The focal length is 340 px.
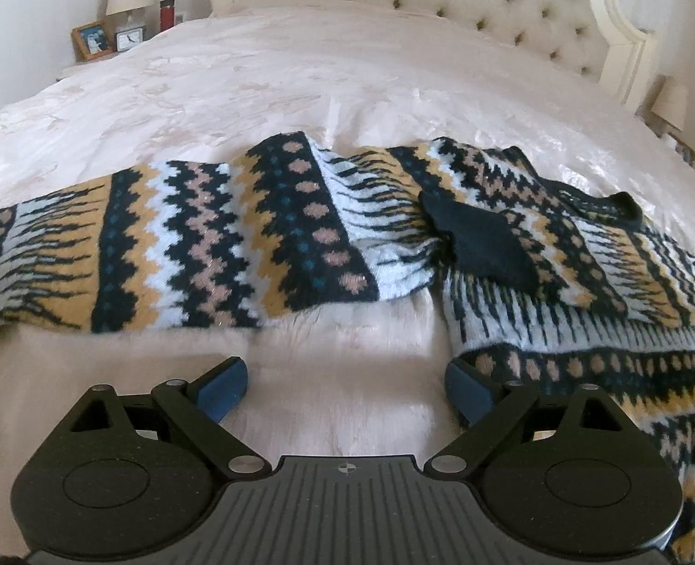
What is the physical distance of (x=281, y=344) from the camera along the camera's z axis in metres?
0.14

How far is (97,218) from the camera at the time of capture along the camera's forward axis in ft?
0.51

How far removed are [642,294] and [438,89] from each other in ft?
1.33

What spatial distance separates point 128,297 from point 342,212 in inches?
4.62

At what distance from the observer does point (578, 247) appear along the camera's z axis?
21.1 cm

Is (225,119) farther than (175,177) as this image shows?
Yes

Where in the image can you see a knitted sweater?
(305, 235)

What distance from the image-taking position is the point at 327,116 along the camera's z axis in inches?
11.68

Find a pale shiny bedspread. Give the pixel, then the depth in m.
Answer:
(305,84), 0.364 m

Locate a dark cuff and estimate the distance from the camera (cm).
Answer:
(480,240), 18.9 cm

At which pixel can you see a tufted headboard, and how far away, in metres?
(511, 20), 0.774 metres

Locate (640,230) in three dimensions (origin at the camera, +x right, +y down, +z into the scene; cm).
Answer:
(32.2, -5.8, 27.0)

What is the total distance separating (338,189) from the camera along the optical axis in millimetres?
190

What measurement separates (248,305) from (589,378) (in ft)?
0.57

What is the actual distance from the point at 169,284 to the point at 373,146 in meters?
0.18

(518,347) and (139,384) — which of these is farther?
(518,347)

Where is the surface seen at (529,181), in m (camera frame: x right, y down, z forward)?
(0.160, -0.089, 0.263)

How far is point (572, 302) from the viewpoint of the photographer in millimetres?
174

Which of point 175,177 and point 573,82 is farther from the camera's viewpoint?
point 573,82

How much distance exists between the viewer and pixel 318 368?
0.444 feet

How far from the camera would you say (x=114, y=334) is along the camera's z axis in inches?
4.87
